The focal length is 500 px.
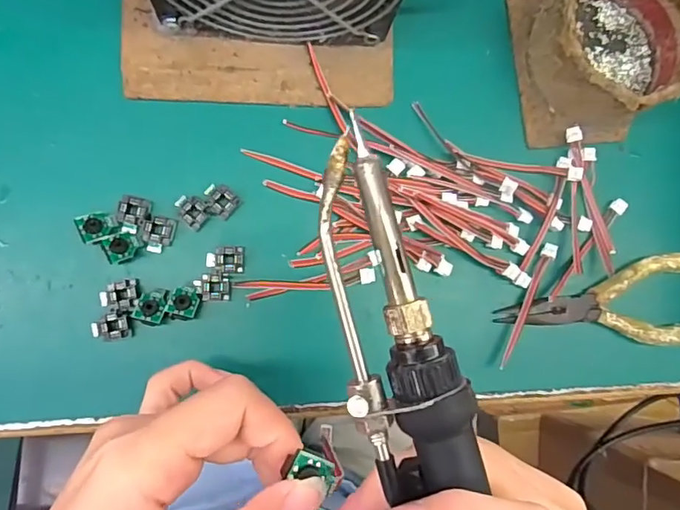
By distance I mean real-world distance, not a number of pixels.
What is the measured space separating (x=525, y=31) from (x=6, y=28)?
0.283 metres

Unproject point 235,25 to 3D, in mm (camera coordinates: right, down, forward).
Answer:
(-53, -117, 258)

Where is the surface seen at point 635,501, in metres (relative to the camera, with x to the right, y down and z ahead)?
(0.347, 0.290, 0.590)

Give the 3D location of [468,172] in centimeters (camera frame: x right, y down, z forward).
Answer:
(7.2, -4.6, 28.3)

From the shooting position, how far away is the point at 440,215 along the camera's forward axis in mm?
271

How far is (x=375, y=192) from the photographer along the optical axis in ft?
0.453

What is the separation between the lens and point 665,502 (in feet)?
1.798

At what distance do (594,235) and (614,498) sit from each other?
1.633ft

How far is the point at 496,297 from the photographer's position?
0.937 ft

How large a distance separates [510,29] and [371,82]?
9.1 centimetres

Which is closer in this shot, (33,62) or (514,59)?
(33,62)

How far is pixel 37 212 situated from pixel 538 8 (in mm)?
301

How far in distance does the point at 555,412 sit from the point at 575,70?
69.7cm

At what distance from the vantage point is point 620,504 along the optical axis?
614mm

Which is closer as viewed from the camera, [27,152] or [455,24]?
[27,152]

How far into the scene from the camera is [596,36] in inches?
11.86

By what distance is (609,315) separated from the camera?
28.2cm

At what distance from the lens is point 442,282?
28.1 centimetres

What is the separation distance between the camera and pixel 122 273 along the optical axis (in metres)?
0.260

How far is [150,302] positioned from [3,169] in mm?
101

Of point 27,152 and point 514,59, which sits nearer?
point 27,152
